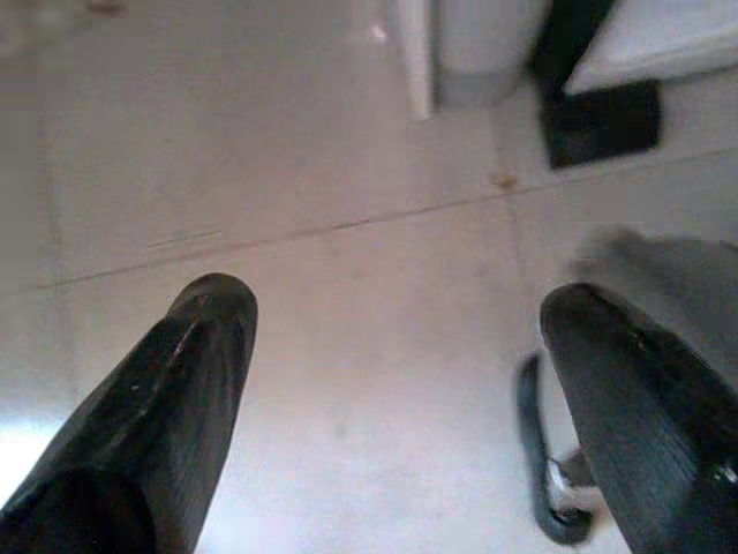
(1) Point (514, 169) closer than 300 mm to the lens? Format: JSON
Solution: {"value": false}
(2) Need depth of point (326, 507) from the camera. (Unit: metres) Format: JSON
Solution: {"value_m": 0.540}
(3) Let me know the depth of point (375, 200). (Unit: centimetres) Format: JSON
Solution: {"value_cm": 54.6}
